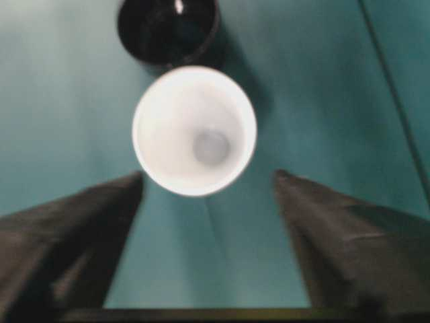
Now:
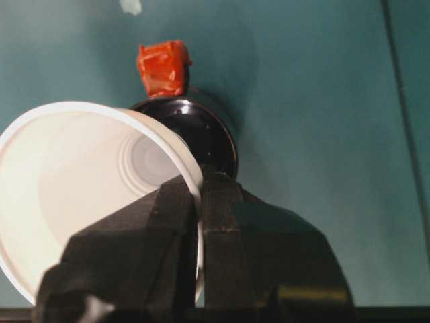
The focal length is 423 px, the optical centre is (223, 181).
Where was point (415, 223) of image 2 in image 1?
[396, 117]
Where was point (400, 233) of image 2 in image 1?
[383, 128]
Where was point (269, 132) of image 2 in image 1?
[256, 43]
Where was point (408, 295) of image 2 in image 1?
[403, 195]
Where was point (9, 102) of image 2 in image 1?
[55, 33]
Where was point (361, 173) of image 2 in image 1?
[338, 73]
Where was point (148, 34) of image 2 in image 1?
out of view
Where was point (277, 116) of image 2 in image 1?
[262, 30]
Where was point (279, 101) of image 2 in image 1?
[263, 19]
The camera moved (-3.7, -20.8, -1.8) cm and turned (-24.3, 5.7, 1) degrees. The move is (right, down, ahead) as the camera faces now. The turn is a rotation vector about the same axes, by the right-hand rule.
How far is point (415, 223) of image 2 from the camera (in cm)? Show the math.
In image 1: (396, 117)
Lens distortion: small
Without the rotation = (396, 117) rotated by (24.3, -5.7, -1) degrees = (370, -89)
Parallax in y = -89 - 223 = -312 px
Pixels from centre = -89 - 181 = -270 px
Depth = (focal length * move down - pixels from centre * move ahead) / parallax = (423 * (-20.8) - (-270) * (-1.8)) / (-312) = (-8798.4 - 486) / (-312) = -9284.4 / (-312) = 29.8 cm
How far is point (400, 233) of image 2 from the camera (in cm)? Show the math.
In image 1: (383, 128)
Lens distortion: small
Without the rotation = (383, 128) rotated by (24.3, -5.7, -1) degrees = (355, -75)
Parallax in y = -75 - 233 = -308 px
Pixels from centre = -75 - 181 = -256 px
Depth = (focal length * move down - pixels from centre * move ahead) / parallax = (423 * (-20.8) - (-256) * (-1.8)) / (-308) = (-8798.4 - 460.8) / (-308) = -9259.2 / (-308) = 30.1 cm
